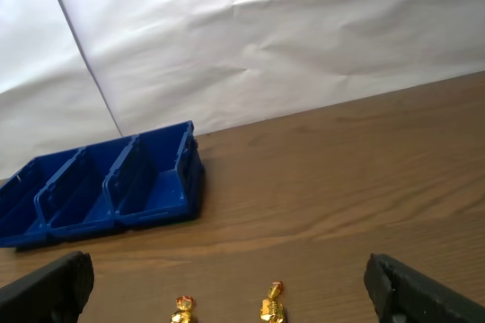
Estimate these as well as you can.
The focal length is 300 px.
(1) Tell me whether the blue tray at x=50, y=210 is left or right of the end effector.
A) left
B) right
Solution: A
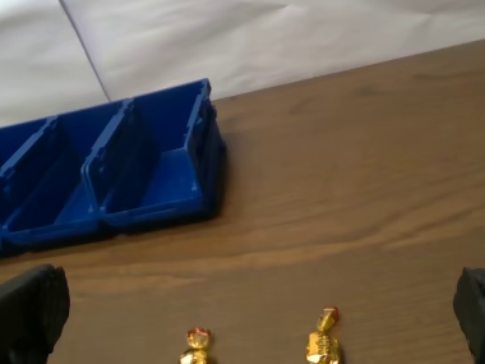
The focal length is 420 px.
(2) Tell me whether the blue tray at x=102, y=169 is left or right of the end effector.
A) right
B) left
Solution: B
